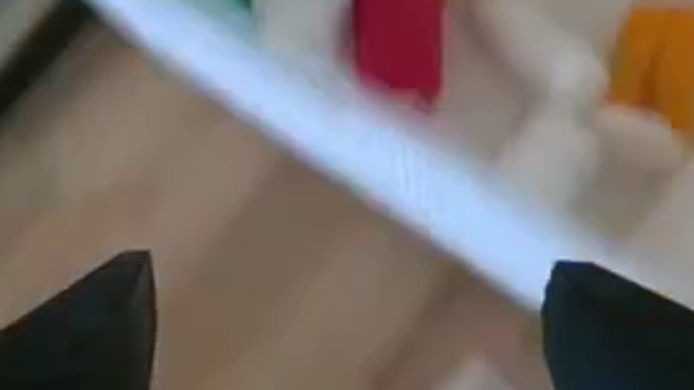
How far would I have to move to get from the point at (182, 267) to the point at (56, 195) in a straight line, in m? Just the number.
0.079

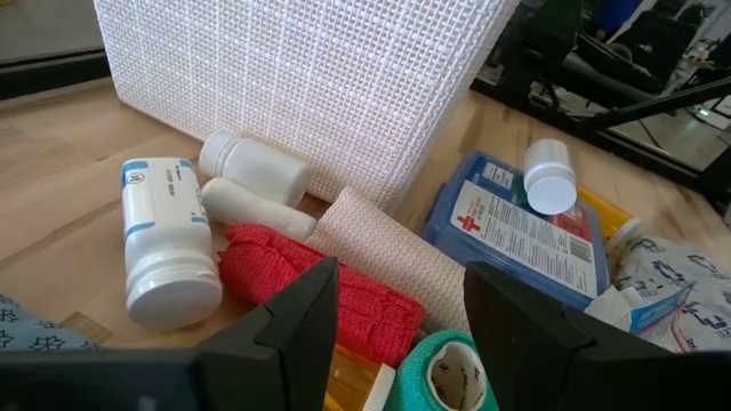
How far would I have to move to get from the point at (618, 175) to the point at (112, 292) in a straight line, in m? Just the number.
0.976

